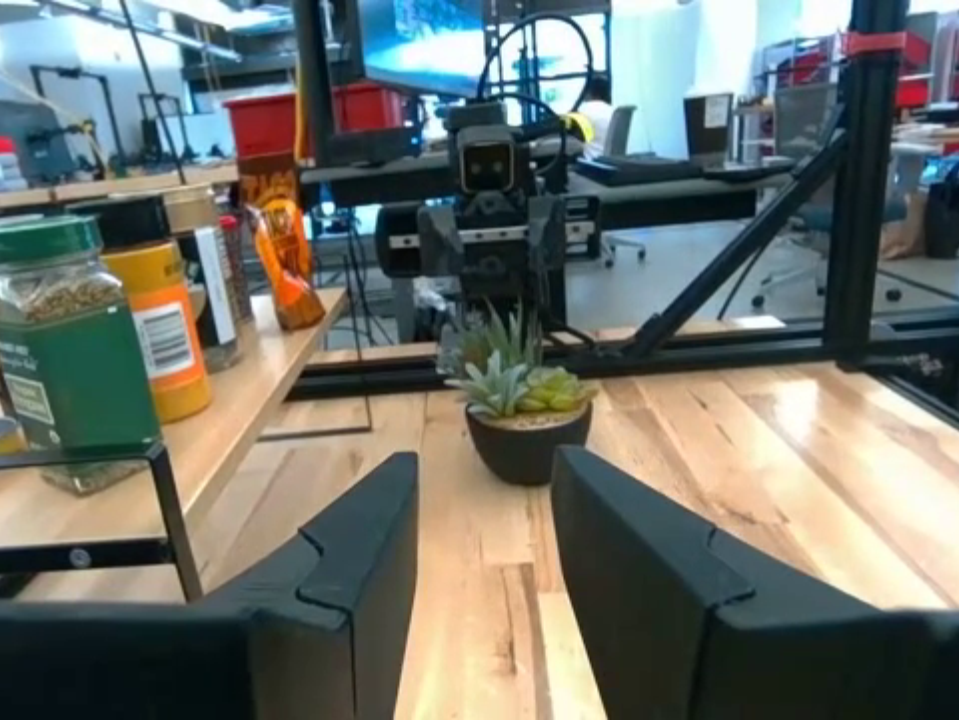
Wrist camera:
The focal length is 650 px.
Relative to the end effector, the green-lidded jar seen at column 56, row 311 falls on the left.
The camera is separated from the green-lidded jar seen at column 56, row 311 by 9.5 in.
